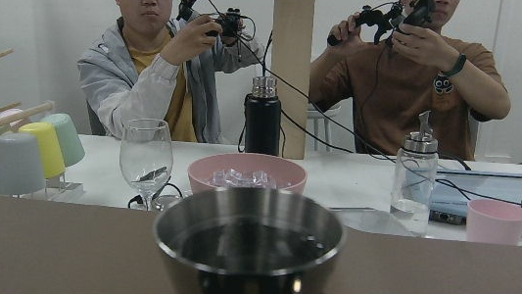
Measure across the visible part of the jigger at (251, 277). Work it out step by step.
True span: about 6.8 cm
Opposite edges: (169, 277), (327, 277)
Span in pixels = 327 - 169 = 158 px
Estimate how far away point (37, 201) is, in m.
0.59
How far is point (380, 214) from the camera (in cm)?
73.3
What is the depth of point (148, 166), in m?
0.63
